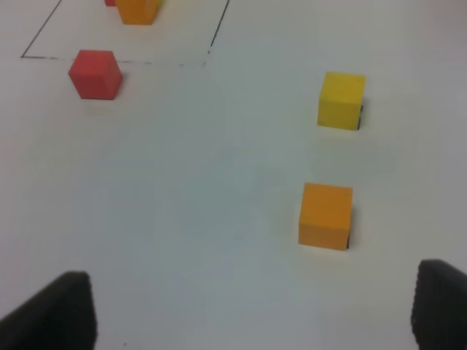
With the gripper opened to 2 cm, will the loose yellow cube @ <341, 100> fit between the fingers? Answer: nope
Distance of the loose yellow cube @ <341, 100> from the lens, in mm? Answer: approx. 419 mm
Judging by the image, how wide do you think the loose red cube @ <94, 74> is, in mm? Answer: approx. 61 mm
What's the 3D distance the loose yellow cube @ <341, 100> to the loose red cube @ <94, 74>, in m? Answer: approx. 0.250 m
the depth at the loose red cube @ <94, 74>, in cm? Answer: approx. 45.6 cm
